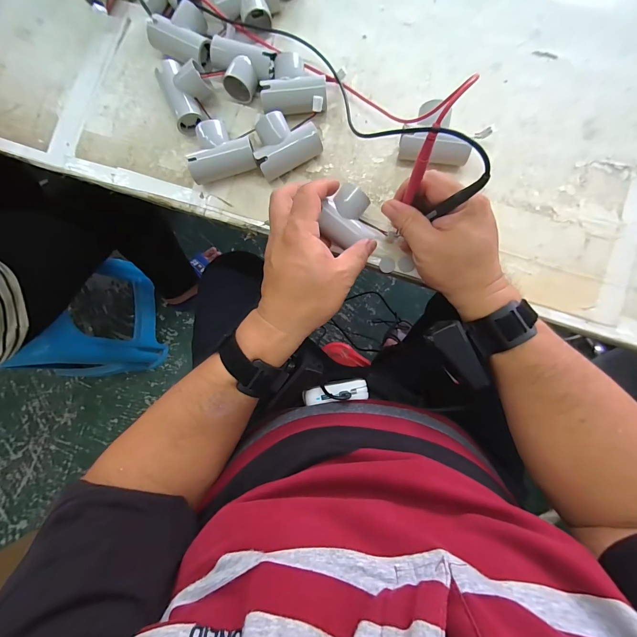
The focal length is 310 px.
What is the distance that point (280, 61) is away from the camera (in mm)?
358

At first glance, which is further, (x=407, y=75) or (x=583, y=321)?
(x=407, y=75)

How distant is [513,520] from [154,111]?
1.822 ft

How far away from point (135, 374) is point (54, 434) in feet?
1.20

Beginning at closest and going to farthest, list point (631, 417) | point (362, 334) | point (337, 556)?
point (337, 556)
point (631, 417)
point (362, 334)

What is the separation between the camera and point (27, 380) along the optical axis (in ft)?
3.84

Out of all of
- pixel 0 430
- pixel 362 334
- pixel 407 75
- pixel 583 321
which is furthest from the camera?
pixel 0 430

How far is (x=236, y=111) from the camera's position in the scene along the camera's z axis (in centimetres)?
38.2

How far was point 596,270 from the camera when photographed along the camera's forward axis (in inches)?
13.09

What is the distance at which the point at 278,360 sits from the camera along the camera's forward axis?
287 millimetres

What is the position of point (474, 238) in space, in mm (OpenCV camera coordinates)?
(131, -68, 264)

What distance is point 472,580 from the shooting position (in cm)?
17.2

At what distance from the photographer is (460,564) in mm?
181

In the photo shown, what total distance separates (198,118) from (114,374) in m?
1.09

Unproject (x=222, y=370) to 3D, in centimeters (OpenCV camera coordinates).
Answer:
(-8.6, 4.7, 27.9)

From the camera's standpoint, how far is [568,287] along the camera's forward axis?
33.4 centimetres

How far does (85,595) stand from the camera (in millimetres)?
182

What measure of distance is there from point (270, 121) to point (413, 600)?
0.41m

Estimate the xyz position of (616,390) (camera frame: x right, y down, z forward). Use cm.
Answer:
(24.4, 5.9, 25.6)

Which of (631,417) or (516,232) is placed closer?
(631,417)

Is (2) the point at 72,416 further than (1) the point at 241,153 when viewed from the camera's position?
Yes

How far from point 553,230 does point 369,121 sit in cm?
24.1

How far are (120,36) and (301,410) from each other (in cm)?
52.8
